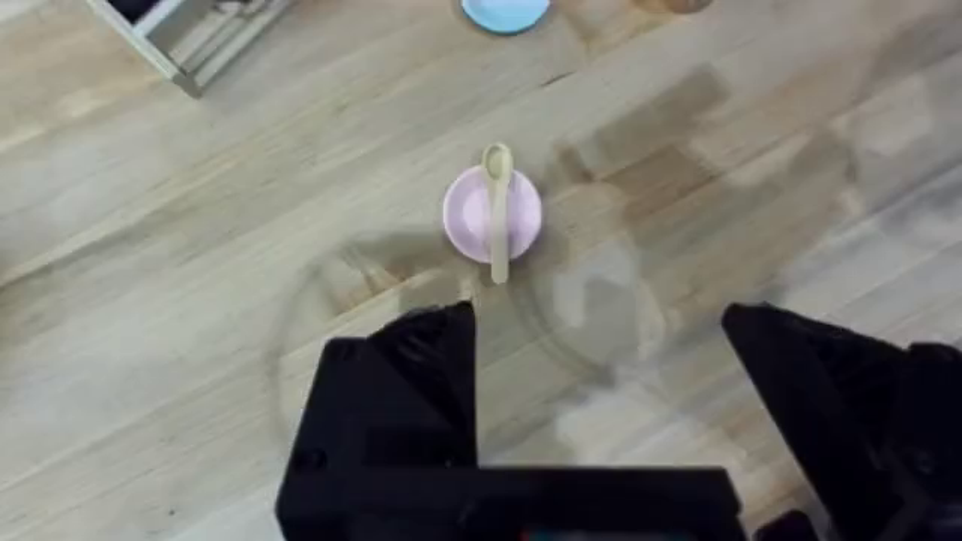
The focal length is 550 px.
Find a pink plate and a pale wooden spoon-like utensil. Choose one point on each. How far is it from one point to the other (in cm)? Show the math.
Pink plate: pixel (466, 197), depth ≈ 44.0 cm
Pale wooden spoon-like utensil: pixel (496, 160), depth ≈ 43.3 cm
Gap across the image ≈ 3.7 cm
Depth gap = 44.0 - 43.3 = 0.7 cm
Distance = √(gap across the image² + depth gap²) = √(3.7² + 0.7²) = 3.8 cm
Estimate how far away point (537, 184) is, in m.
0.45
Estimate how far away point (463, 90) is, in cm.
44.9
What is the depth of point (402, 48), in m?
0.45
